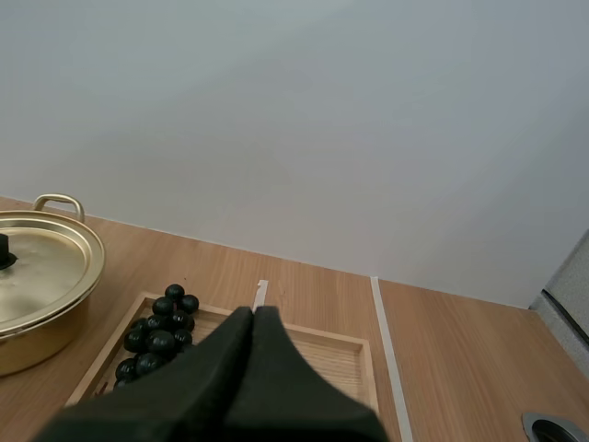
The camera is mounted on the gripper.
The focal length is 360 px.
Query: If you measured straight from the grapes @ (156, 336) to the tray @ (340, 354) with a ruler, what would you get?
Result: 20.1 cm
Query: If you measured straight from the spot at pixel (563, 107) to the lidded pot @ (41, 327) with a ruler, what would you get?
Result: 57.5 cm
Query: If you measured straight from the spot at pixel (28, 178) to the spot at pixel (246, 173) with a ruler, what would you get?
Result: 31.2 cm
Query: If you measured straight from the spot at pixel (477, 52) to the spot at pixel (111, 293) with a ruler, what would you get?
Result: 49.3 cm
Query: If you measured straight from the spot at pixel (444, 199) to the spot at pixel (104, 155) with a ruler, what would you get?
Result: 46.0 cm
Query: depth from camera for the grapes @ (156, 336)
Result: 29.9 cm
Query: How far from the camera would you say the tray @ (340, 354) is?
Result: 39.7 cm
